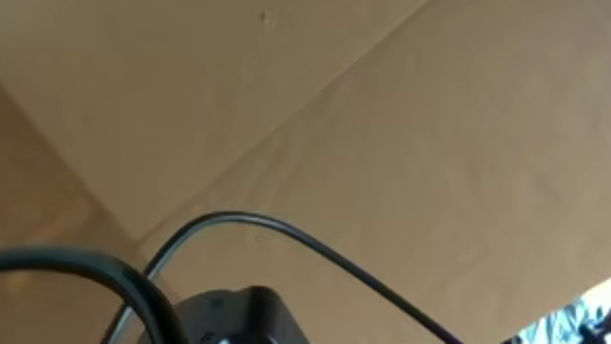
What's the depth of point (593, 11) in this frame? 31.7 in
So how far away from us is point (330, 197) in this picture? 35.8 in
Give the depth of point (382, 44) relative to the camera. 33.2 in
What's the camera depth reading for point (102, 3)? 34.6 in
